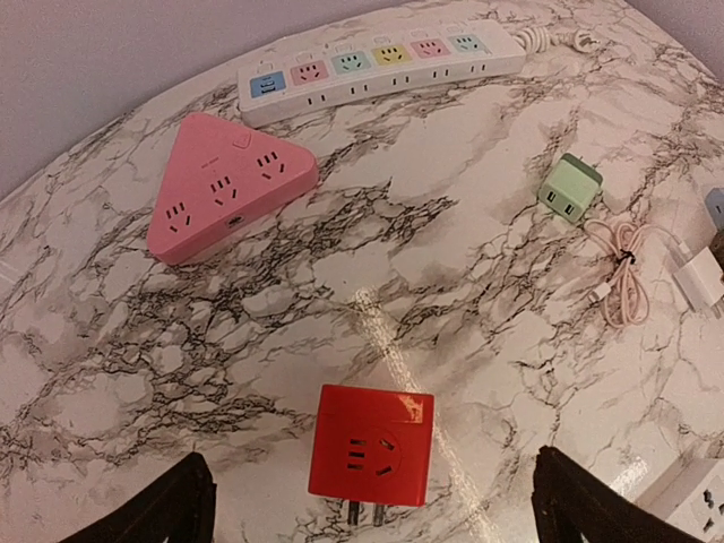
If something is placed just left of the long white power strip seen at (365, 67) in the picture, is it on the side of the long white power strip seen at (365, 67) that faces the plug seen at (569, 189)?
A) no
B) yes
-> A)
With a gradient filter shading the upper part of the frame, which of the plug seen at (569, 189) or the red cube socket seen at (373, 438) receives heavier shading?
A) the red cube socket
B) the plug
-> B)
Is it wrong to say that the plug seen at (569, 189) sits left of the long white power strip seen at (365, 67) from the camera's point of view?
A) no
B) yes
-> B)
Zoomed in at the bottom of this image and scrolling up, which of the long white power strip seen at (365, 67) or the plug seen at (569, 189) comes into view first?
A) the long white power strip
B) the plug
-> B)
